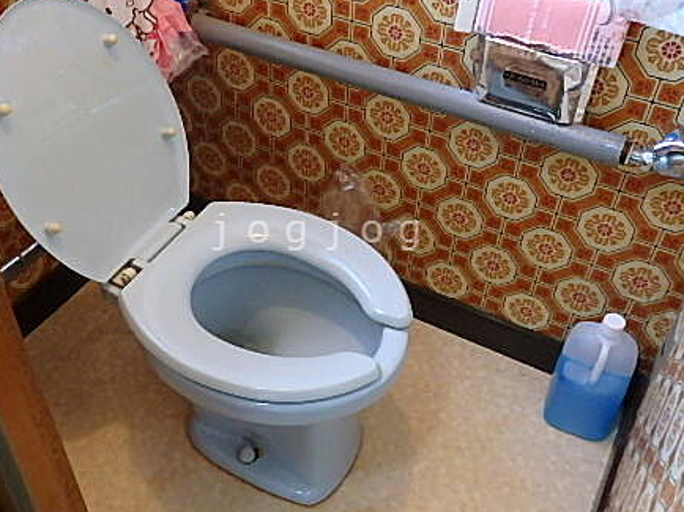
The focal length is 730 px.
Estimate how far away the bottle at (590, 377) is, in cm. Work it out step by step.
Endpoints: (614, 312), (572, 435)
True size ≈ 24.2 cm
Size in the image = sqrt((614 - 572)^2 + (435 - 312)^2) = 130 px
Distance from the camera = focal length * true size / size in the image = 730 * 24.2 / 130 = 135.9 cm
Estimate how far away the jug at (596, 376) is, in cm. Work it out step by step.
Endpoints: (615, 312), (573, 436)
True size ≈ 24.4 cm
Size in the image = sqrt((615 - 573)^2 + (436 - 312)^2) = 131 px
Distance from the camera = focal length * true size / size in the image = 730 * 24.4 / 131 = 136.0 cm
